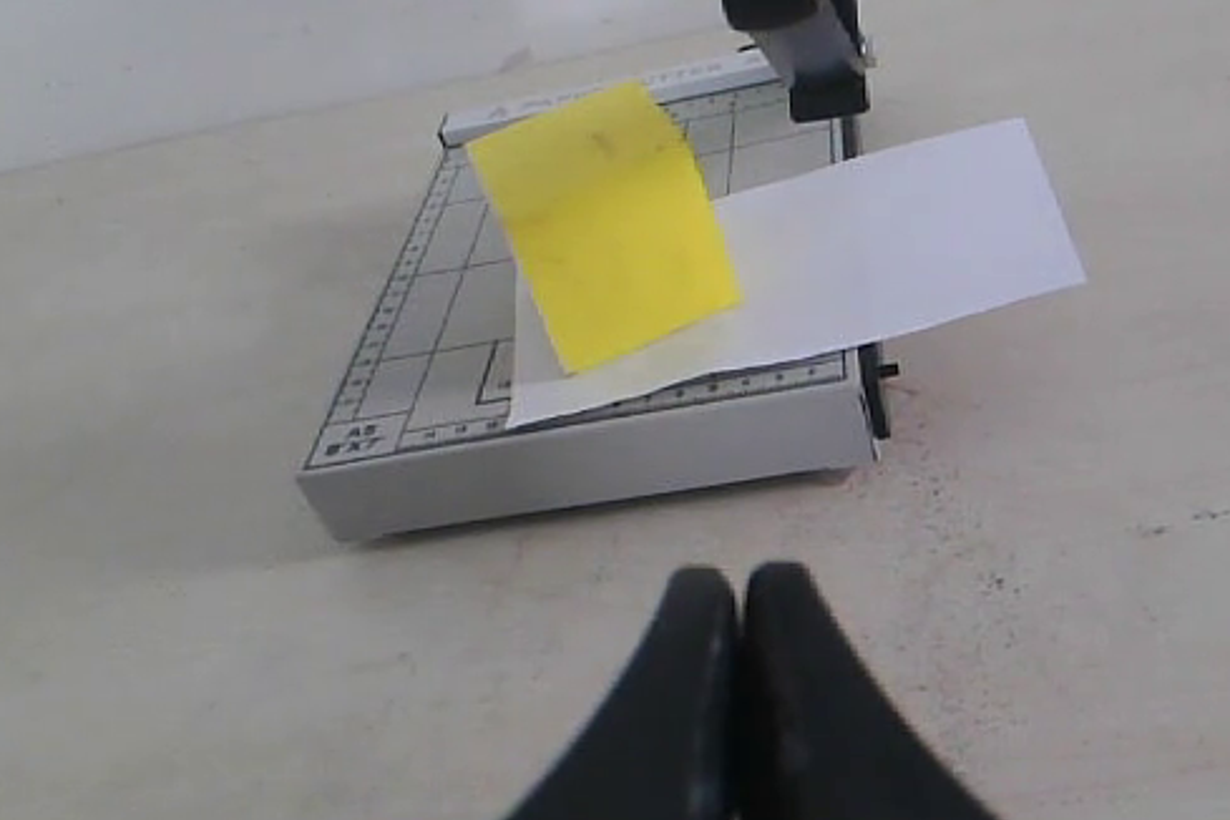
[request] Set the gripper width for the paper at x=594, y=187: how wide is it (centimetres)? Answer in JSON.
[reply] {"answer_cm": 6.0}
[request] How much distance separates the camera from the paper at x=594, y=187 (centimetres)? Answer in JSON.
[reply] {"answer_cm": 36.2}
